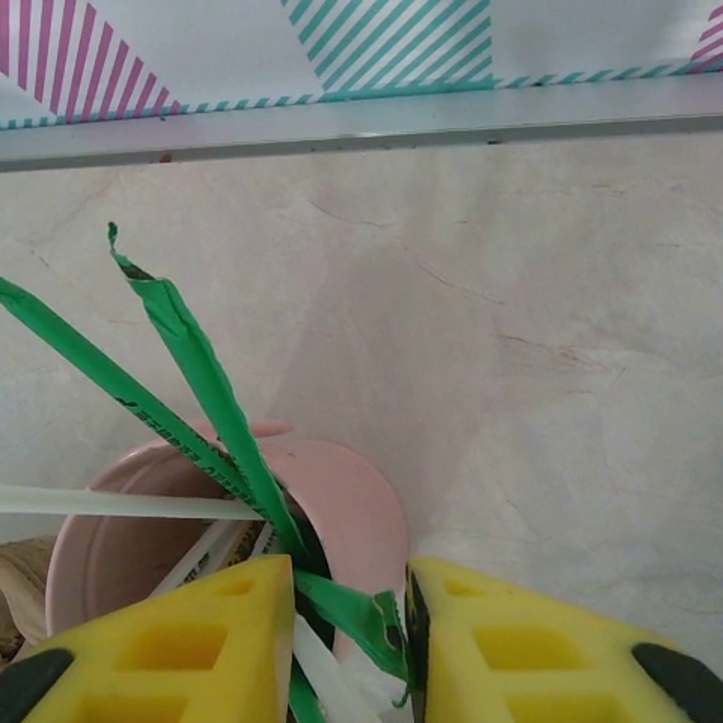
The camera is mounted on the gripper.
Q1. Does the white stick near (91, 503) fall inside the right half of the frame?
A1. no

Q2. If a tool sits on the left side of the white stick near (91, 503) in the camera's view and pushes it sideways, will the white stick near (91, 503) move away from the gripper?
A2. no

